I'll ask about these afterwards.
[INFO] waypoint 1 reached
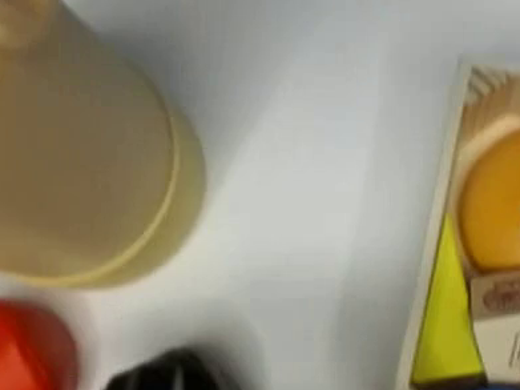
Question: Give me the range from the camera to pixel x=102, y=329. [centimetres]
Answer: Estimated at 39.9 cm.

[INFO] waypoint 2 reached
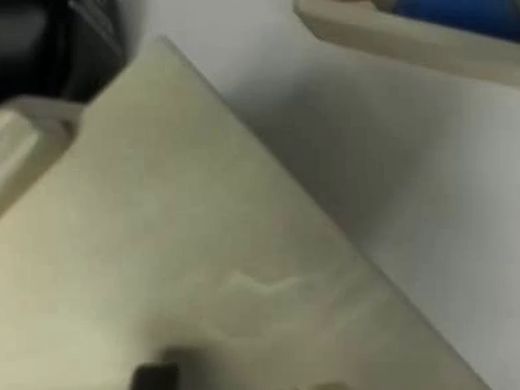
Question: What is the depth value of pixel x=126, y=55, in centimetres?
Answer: I'd estimate 29.4 cm.

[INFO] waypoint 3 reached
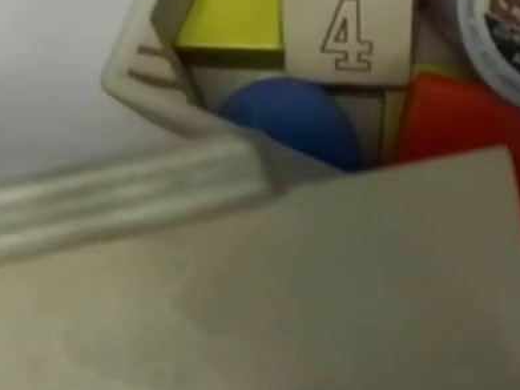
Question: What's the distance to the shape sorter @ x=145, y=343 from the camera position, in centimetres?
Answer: Somewhere near 13.8 cm.

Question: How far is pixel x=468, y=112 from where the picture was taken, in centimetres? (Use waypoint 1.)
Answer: 34.8 cm from the camera.

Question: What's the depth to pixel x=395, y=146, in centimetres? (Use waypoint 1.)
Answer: 38.9 cm.

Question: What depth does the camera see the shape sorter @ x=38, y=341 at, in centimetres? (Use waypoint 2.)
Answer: About 16.2 cm.

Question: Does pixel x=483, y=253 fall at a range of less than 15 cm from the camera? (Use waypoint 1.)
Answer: no

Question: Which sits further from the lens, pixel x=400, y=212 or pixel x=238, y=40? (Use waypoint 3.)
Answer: pixel x=238, y=40

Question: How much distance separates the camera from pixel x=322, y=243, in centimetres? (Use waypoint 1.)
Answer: 38.8 cm or so.

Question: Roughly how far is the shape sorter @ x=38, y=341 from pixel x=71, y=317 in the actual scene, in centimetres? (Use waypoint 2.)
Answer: roughly 0.7 cm

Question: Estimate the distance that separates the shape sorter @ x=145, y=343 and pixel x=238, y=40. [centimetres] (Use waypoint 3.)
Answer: Around 11.3 cm.

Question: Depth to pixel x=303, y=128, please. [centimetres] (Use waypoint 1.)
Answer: I'd say 39.6 cm.

